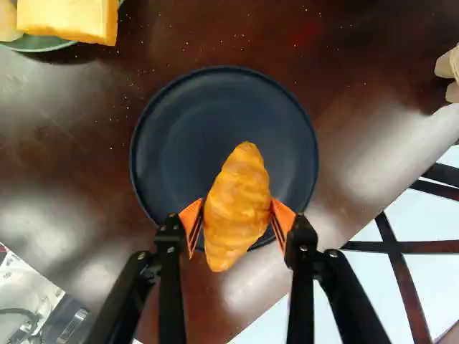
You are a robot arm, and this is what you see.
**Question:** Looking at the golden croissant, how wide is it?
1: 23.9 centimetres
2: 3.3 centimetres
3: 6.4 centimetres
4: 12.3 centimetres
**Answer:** 3: 6.4 centimetres

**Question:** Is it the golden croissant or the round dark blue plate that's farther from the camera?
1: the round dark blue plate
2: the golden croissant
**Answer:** 1: the round dark blue plate

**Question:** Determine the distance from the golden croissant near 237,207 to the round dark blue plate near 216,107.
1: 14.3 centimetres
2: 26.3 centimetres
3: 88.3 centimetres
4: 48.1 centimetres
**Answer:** 1: 14.3 centimetres

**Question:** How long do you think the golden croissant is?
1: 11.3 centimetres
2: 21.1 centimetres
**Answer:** 1: 11.3 centimetres

